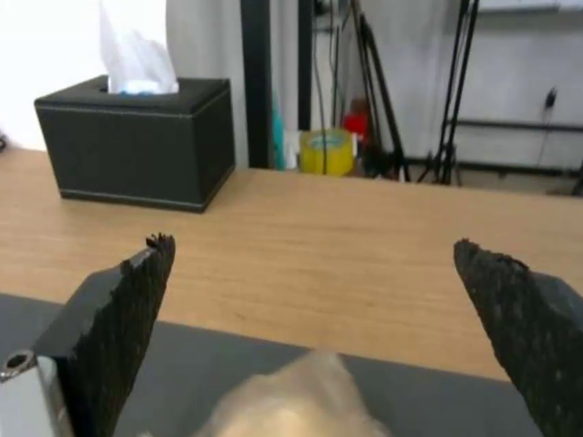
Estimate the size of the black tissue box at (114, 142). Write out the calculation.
Real span ≈ 22.9 cm
Endpoints: (45, 140), (233, 146)
Span in the image = √((233 - 45)² + (146 - 140)²) = 188 px
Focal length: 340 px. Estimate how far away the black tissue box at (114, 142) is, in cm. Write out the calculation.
Depth = focal length · real span / span in the image = 340 · 22.9 / 188 = 41.4 cm
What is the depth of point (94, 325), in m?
0.076
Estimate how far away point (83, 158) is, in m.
0.405
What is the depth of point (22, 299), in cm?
29.6
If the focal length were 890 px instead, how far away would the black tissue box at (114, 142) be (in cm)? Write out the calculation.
Depth = focal length · real span / span in the image = 890 · 22.9 / 188 = 108.4 cm
